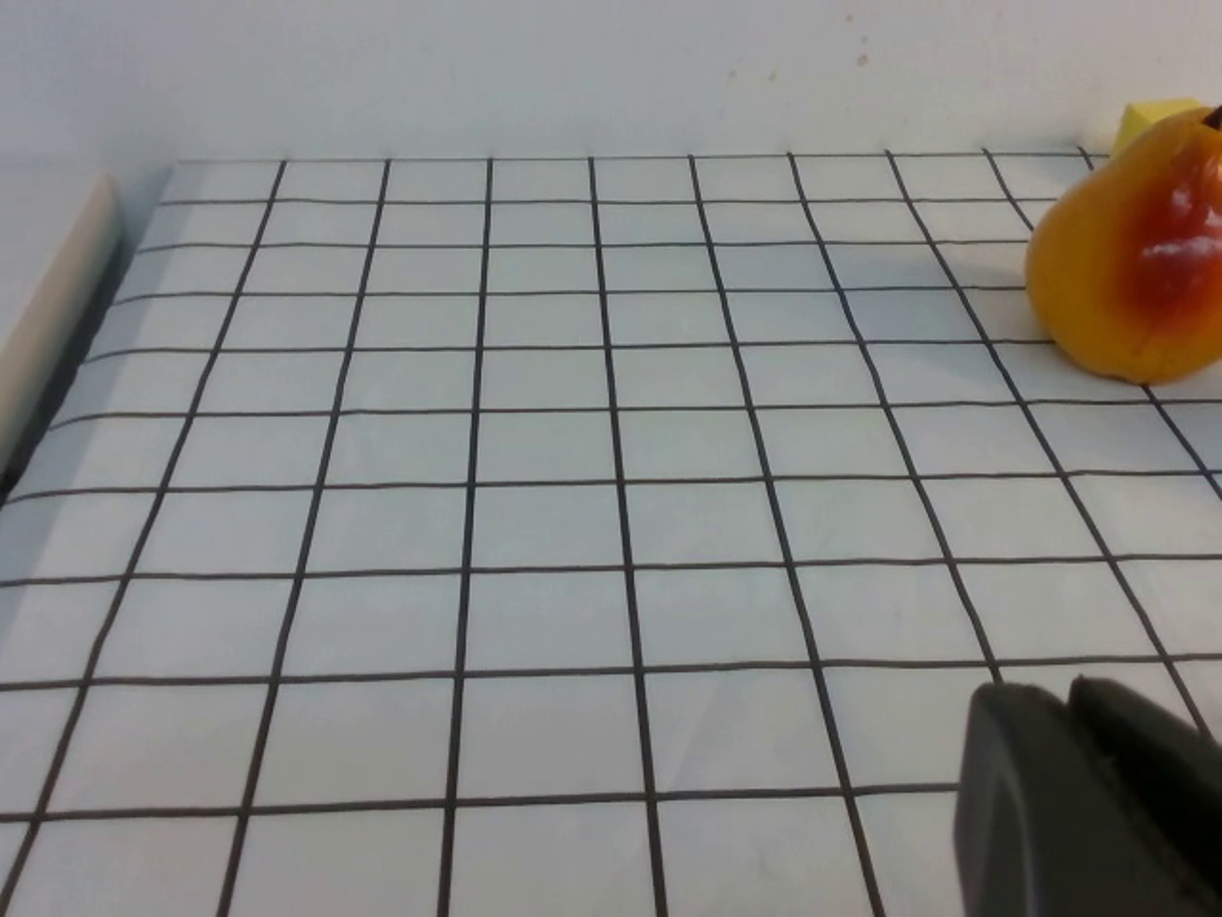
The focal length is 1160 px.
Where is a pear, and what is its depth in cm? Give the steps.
Location: (1140, 264)
Opposite edges: (1123, 148), (1123, 379)
Size in the image = 379 − 148 = 231 px
Physical size ≈ 8.5 cm
Depth = focal length × physical size / size in the image = 1160 × 8.5 / 231 = 42.7 cm
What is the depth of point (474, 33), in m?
0.569
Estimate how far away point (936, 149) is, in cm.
61.4
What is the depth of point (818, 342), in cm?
47.1
